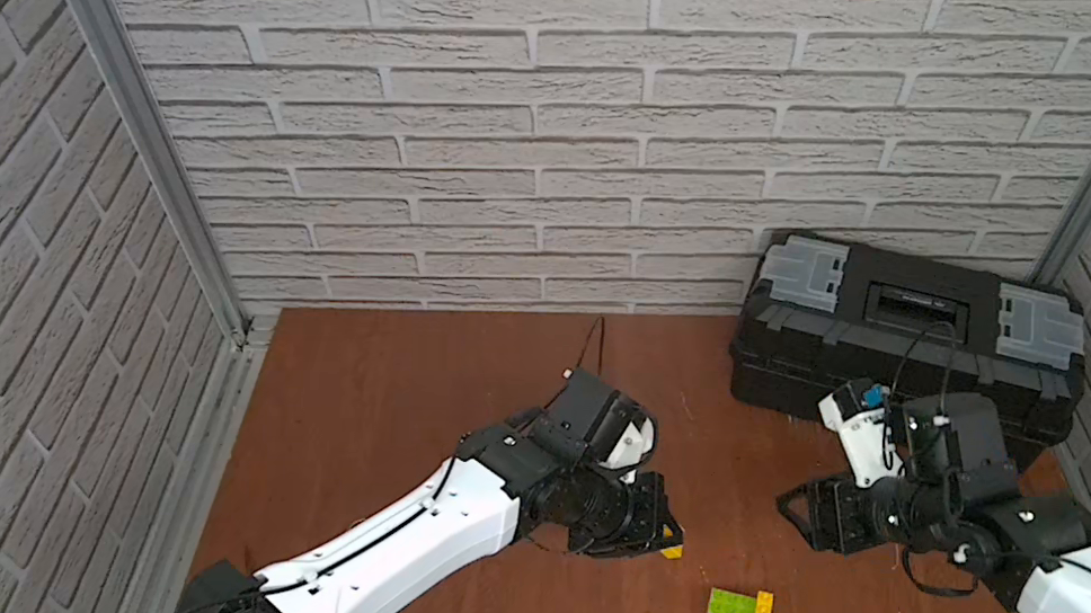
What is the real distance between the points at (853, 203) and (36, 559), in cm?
105.2
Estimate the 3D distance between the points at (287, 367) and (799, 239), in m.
0.74
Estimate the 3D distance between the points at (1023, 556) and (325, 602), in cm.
44.6
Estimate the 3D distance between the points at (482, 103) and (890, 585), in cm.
76.1
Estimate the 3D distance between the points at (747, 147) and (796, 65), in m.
0.12
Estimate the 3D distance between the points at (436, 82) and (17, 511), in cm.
64.0
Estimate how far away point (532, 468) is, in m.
0.60
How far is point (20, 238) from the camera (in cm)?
78.8
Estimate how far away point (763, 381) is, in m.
1.05
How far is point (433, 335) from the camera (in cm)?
123.0
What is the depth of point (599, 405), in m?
0.65
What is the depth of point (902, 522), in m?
0.67
